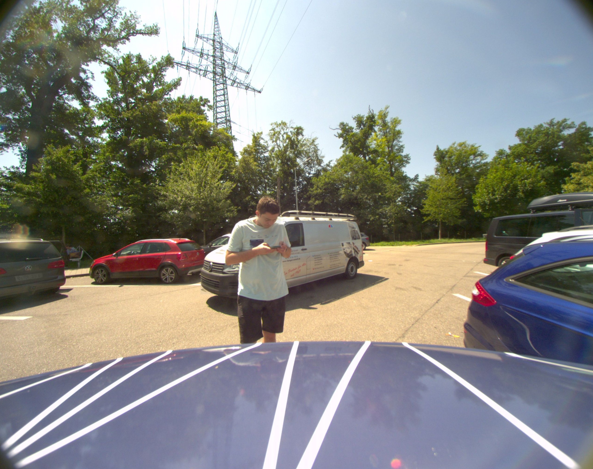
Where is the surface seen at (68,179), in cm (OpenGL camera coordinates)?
(-1327, 318, -1239)

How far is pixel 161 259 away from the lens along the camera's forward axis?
688 centimetres

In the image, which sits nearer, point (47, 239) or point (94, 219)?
point (94, 219)

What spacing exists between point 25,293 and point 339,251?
25.9 ft

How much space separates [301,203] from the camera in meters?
30.3

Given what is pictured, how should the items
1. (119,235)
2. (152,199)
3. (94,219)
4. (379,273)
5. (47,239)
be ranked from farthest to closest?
1. (152,199)
2. (119,235)
3. (47,239)
4. (94,219)
5. (379,273)

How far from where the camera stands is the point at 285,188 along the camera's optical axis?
29135 mm

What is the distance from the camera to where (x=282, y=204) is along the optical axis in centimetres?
2718

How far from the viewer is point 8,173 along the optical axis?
60.1ft

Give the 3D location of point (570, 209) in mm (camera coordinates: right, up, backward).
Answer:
(6974, 628, -5353)

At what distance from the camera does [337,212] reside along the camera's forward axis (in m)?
29.4

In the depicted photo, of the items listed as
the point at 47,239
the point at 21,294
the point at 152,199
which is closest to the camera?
the point at 21,294

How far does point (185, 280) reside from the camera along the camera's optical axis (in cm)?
801

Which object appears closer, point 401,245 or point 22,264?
point 22,264

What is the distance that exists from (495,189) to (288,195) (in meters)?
25.4

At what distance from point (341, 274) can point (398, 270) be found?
12.4 feet

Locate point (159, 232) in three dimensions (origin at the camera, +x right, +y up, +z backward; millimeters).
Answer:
(-13204, 192, -20524)

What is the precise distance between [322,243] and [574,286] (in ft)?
15.1

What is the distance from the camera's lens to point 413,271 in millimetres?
8386

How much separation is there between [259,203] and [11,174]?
21.1 metres

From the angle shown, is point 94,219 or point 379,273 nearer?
point 379,273

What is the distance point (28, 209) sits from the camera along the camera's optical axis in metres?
11.1

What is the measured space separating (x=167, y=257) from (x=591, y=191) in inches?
962
